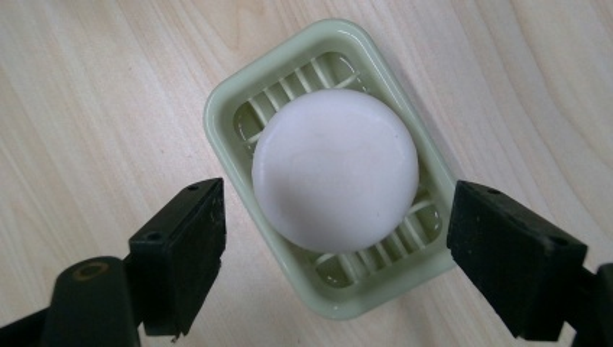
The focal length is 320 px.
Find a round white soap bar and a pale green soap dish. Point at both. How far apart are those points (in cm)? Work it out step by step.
Round white soap bar: at (334, 172), depth: about 11.8 cm
Pale green soap dish: at (328, 58), depth: about 14.0 cm
Difference in the image plane: about 5.1 cm
Depth difference = 14.0 - 11.8 = 2.2 cm
Total distance = sqrt(difference in the image plane^2 + depth difference^2) = sqrt(5.1^2 + 2.2^2) = 5.6 cm
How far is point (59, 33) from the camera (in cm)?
18.2
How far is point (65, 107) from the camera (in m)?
0.184
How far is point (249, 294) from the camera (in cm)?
18.0
